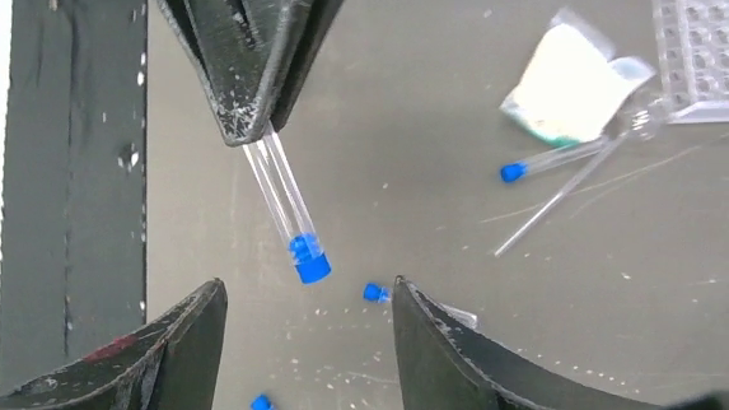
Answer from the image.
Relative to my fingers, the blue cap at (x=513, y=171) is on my right.
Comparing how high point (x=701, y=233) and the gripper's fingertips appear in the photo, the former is higher.
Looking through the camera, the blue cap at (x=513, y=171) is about 38.4 centimeters away.
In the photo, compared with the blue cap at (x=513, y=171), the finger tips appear lower.
